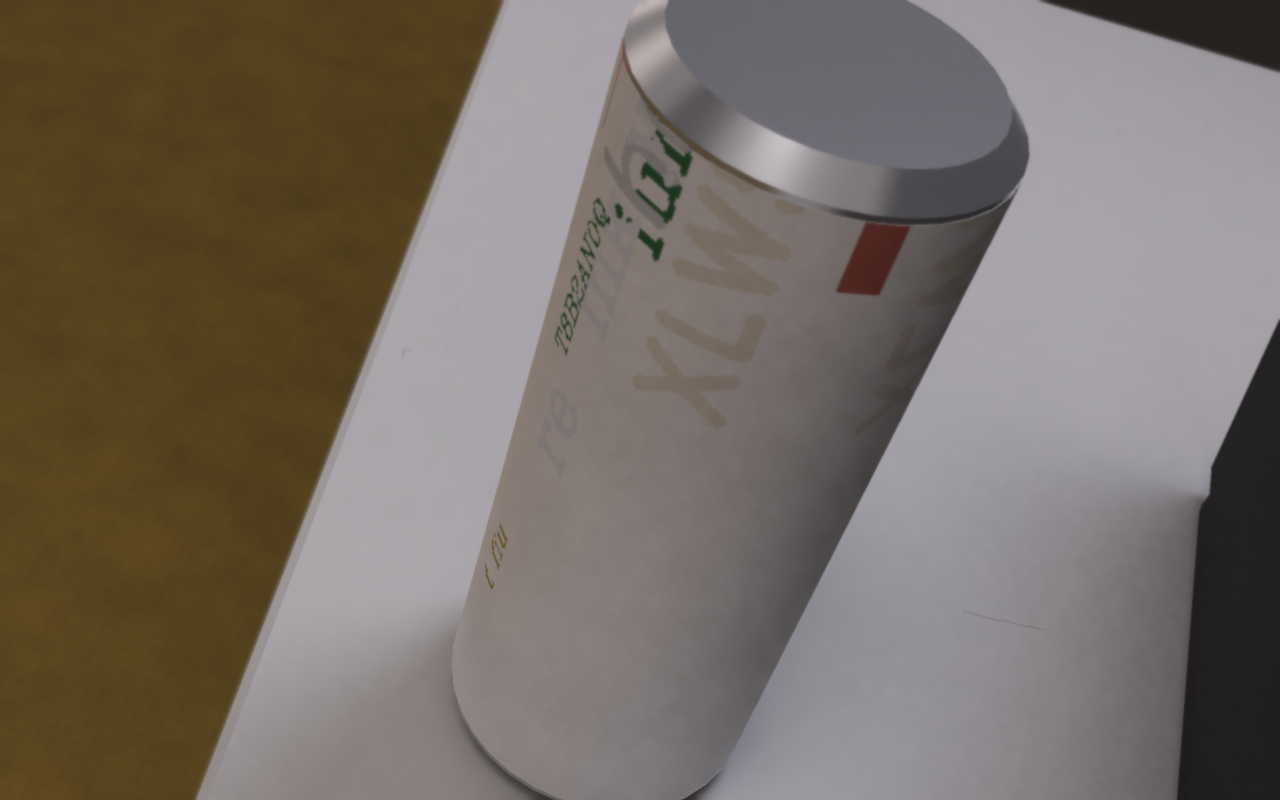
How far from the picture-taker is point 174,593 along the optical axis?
1.301 m

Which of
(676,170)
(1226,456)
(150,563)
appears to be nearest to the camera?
(676,170)

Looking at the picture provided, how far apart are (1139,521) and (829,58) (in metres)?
0.197

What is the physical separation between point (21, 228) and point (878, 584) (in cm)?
142.6

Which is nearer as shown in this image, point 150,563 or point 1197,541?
point 1197,541

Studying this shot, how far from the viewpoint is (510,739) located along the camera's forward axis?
0.847ft

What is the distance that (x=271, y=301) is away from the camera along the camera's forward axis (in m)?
1.583

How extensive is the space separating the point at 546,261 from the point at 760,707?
0.416ft

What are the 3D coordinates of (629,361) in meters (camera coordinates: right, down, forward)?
(-0.001, -0.005, 0.203)

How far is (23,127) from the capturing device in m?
1.681

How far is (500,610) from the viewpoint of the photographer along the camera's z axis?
24.8 centimetres

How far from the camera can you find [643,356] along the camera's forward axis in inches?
7.92

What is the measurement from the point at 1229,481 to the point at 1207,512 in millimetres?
18

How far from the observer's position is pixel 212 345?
4.980 ft

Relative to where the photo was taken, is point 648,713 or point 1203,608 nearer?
point 648,713

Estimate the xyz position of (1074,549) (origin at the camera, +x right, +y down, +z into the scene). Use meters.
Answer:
(0.094, 0.032, 0.345)

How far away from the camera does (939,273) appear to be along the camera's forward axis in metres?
0.191
